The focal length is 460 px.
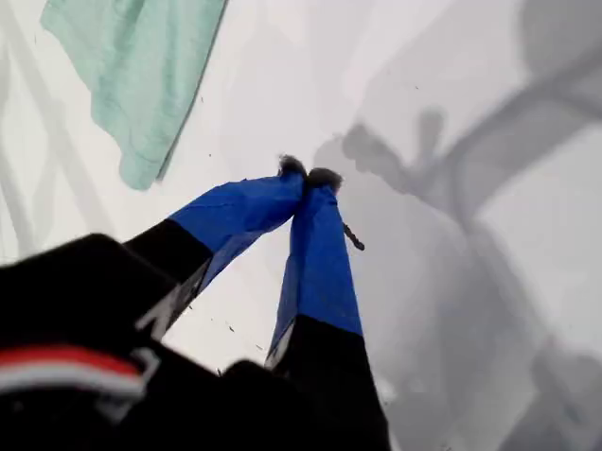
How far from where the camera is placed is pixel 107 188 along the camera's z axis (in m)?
0.360

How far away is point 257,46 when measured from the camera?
0.214 metres

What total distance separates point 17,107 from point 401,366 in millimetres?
489

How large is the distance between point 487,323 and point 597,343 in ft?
0.107

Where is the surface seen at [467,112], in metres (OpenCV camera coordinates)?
(0.055, -0.038, 0.154)

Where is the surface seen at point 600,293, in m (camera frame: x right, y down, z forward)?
(0.089, 0.020, 0.139)

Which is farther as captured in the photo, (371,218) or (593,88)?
(371,218)

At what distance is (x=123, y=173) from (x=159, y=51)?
8.3 centimetres

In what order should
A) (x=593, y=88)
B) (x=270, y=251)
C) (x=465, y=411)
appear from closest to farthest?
1. (x=593, y=88)
2. (x=465, y=411)
3. (x=270, y=251)

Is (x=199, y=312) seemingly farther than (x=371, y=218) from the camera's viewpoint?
Yes

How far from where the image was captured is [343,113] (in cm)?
18.8

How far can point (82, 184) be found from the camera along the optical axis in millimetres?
395

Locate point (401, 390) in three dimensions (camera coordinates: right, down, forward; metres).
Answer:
(0.042, 0.069, 0.195)

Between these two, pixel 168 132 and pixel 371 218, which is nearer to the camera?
pixel 371 218

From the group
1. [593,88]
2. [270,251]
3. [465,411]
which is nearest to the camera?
[593,88]

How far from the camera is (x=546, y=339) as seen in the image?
0.152m

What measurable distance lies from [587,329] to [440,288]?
0.155 feet

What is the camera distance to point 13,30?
457 millimetres

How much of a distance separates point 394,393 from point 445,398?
0.94 inches

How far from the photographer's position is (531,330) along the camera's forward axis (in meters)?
0.155

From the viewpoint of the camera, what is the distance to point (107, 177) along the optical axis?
0.357 metres

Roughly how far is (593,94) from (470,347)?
9.2cm

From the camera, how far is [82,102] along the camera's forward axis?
367 mm
